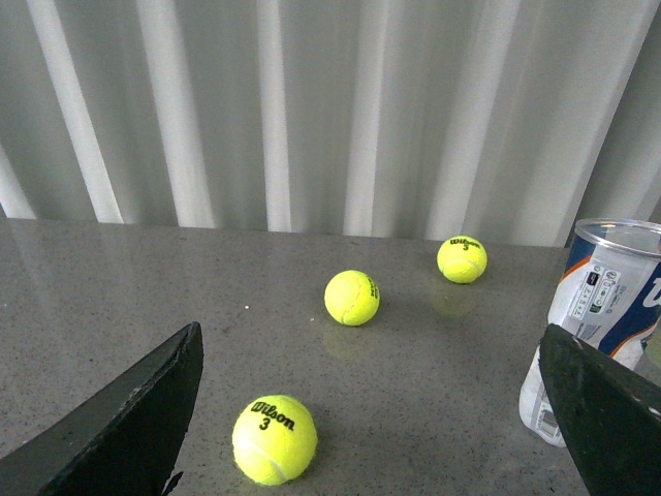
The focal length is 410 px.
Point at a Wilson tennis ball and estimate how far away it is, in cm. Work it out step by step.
Location: (274, 438)
Endpoints: (231, 440), (317, 440)
Span in the image = 317 - 231 = 86 px
True span ~ 6.8 cm
Distance from the camera = focal length * true span / span in the image = 410 * 6.8 / 86 = 32.4 cm
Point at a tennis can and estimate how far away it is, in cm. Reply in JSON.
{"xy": [599, 309], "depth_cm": 30.7}
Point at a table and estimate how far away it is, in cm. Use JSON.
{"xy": [123, 289], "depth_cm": 55.0}
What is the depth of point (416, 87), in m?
0.595
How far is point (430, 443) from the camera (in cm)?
37.8
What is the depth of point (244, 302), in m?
0.541
